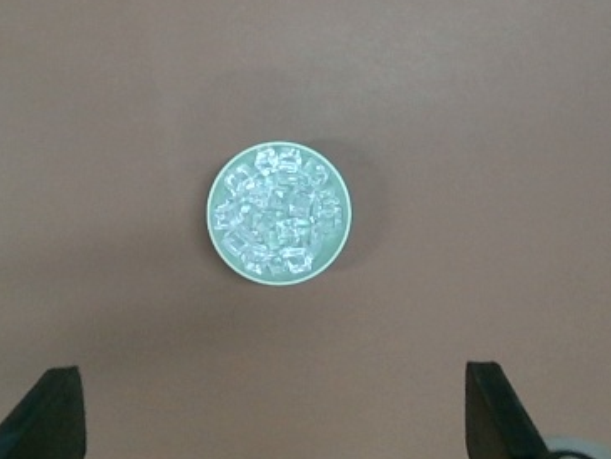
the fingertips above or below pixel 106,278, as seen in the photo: below
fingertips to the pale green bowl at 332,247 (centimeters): 44.9
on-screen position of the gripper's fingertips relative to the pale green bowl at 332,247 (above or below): below
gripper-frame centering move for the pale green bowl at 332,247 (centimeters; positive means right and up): (2.8, -9.2)
